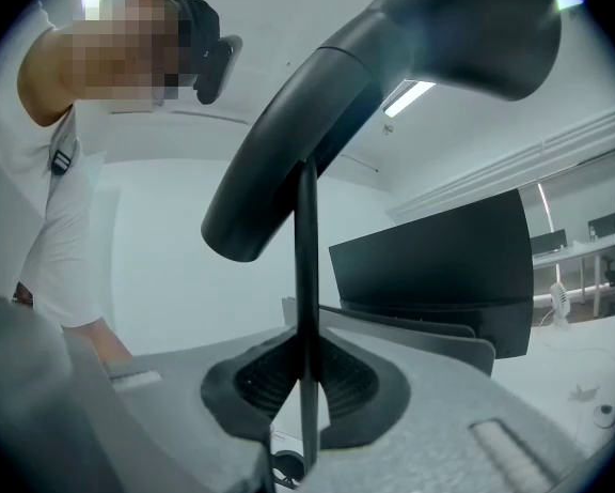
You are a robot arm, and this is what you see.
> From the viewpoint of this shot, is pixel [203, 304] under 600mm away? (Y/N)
N
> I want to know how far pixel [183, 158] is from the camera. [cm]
138.8
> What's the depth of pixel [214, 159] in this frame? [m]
1.564
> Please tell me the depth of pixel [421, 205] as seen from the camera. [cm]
264.4
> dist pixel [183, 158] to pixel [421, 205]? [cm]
373.5
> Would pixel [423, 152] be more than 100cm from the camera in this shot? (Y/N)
Y
